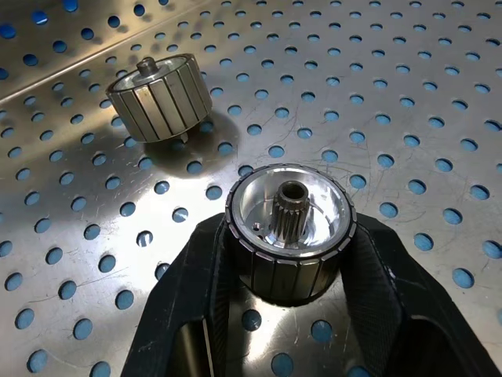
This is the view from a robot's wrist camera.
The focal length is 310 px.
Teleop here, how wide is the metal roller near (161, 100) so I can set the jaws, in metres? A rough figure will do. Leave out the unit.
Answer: 0.04
